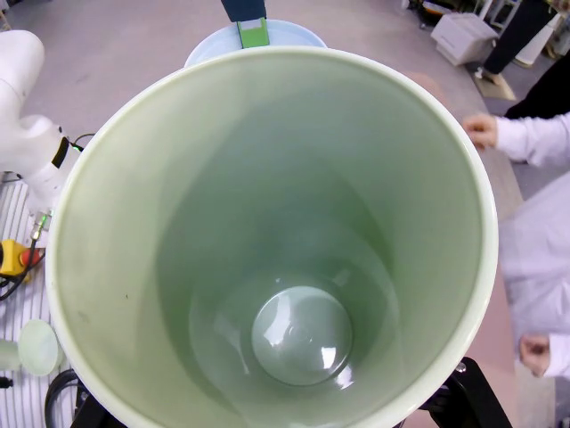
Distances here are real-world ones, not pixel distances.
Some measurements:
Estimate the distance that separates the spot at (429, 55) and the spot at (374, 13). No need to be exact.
About 59cm.
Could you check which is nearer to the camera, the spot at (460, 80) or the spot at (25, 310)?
The spot at (25, 310).
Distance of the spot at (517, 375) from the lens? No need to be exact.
About 114cm.
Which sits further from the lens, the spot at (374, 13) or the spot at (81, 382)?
The spot at (374, 13).
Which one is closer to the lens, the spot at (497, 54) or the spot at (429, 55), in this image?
The spot at (497, 54).
